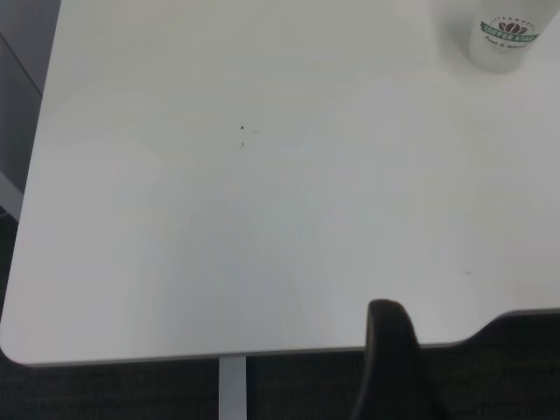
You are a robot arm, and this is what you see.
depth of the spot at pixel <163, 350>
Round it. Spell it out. forty-eight centimetres
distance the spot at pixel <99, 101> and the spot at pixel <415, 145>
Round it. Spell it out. thirty-four centimetres
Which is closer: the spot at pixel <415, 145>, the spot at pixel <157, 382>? the spot at pixel <415, 145>
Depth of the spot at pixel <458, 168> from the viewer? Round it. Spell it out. fifty-four centimetres
